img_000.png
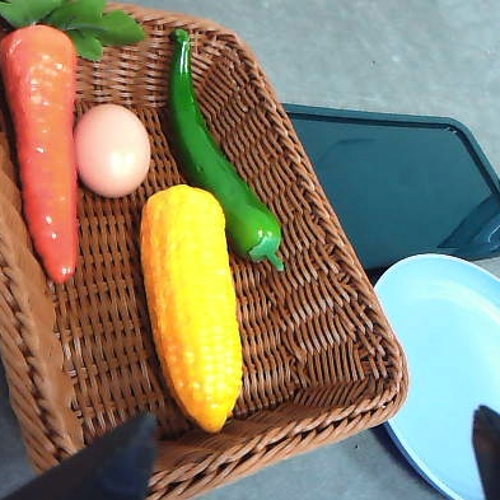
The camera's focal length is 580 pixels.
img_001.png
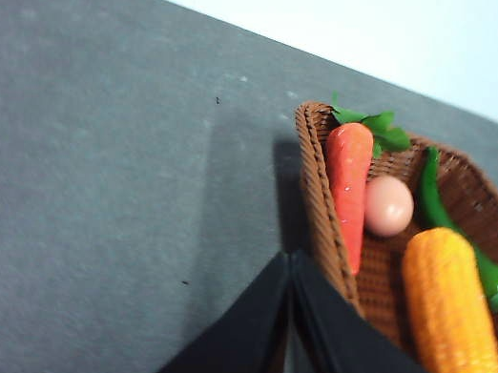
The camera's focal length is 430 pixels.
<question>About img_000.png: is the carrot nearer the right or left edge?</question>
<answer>left</answer>
